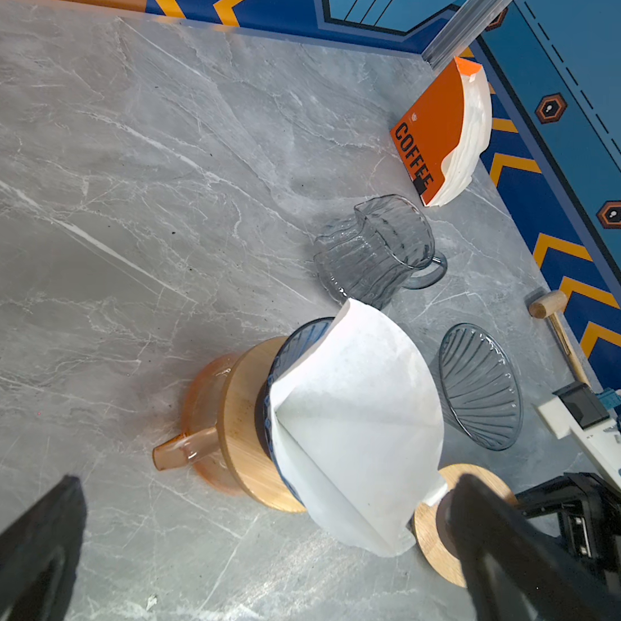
If the robot grabbed the wooden collar near x=241, y=418 when it meant to grab the white coffee filter near x=358, y=429, did it err to the right or left? Answer: left
Would nudging the wooden collar near x=241, y=418 rightward in the camera's view give it more room from the white coffee filter near x=358, y=429? Answer: no
